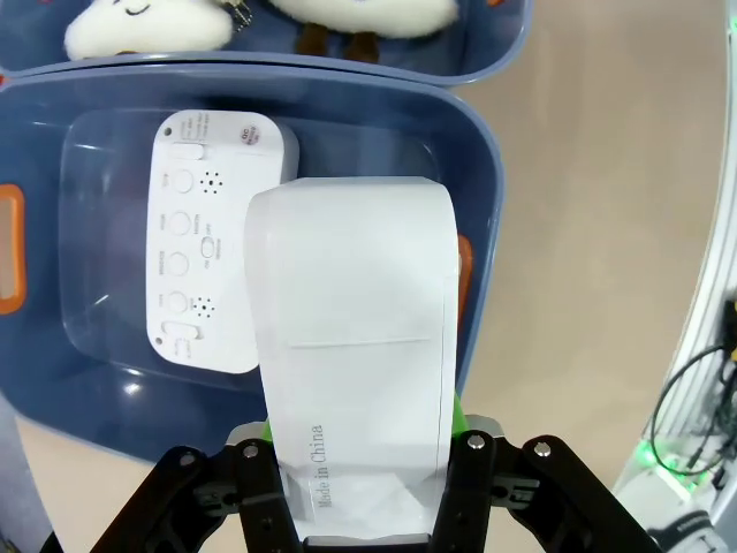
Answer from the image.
Measure point column 146, row 101 to point column 342, row 65, straight line. Report lengths in metres. Leave out the unit. 0.141
Measure how far point column 714, row 411 and point column 280, row 521 are from each other. Report lengths in metres. Leave out the unit. 0.712
The basket at pixel column 484, row 173 from point column 465, row 457, distance? Report lengths in metres. Leave out the unit. Not visible? Then just say 'n/a'. 0.117
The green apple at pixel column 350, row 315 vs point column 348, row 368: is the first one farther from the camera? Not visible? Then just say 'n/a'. n/a
